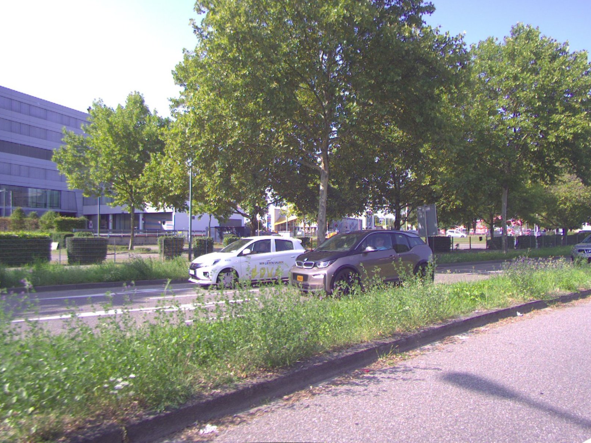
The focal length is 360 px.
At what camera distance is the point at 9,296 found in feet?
28.0

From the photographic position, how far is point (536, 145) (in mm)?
25027

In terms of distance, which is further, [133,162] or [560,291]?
[133,162]

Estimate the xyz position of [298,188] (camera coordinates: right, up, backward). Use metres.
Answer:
(0.18, 2.10, -24.23)

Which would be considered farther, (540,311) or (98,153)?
(98,153)

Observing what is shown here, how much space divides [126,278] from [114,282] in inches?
13.1

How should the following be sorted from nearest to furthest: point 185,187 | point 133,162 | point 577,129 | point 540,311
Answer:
point 540,311 → point 577,129 → point 185,187 → point 133,162

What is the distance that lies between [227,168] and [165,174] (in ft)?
26.0

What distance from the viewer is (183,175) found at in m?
23.4

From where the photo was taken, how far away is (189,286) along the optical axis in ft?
33.0

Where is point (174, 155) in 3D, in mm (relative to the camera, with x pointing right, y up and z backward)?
(-5632, 2952, -16790)

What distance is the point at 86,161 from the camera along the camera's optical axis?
3072cm

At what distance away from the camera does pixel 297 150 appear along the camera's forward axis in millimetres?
20798

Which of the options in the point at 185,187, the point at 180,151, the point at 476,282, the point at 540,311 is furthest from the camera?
the point at 185,187

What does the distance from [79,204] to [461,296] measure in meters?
83.1

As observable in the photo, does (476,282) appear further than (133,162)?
No

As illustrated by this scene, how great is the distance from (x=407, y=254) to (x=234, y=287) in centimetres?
461

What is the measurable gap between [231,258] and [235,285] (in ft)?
2.50

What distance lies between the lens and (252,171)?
16.6 metres

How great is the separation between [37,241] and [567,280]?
2104 centimetres

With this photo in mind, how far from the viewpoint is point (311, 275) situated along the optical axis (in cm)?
880

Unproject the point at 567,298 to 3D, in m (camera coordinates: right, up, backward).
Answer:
(5.83, -1.58, -7.97)

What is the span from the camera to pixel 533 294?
7288 mm
